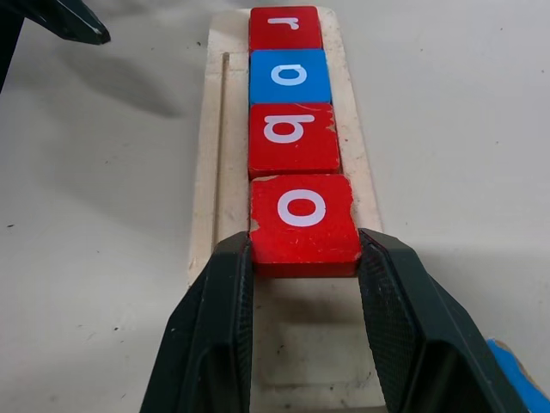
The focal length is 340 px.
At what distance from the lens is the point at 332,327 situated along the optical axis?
0.307 ft

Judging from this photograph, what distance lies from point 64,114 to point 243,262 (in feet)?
0.372

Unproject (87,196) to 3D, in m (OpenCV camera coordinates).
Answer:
(-0.065, -0.004, 0.120)

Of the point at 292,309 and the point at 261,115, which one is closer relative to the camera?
the point at 292,309

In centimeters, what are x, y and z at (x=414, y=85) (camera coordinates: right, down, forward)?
(6.1, -5.1, 14.2)

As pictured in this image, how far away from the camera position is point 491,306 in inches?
3.84

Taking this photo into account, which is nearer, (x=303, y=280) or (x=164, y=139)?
(x=303, y=280)

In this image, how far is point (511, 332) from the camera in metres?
0.094

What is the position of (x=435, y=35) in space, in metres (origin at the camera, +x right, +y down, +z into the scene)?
(0.078, -0.081, 0.159)

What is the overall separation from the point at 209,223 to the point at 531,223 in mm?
106

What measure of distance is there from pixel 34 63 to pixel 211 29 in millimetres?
83

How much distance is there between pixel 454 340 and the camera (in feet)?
0.188

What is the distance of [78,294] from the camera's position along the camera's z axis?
10.2 centimetres

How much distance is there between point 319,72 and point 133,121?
0.253ft

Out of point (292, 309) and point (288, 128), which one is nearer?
point (292, 309)

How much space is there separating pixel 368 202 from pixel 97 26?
99 millimetres

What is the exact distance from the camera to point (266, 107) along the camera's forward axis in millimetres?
126

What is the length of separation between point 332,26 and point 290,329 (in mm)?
140

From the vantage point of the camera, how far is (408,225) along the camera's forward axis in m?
0.111

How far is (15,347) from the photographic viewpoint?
95 mm

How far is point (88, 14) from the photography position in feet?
0.327
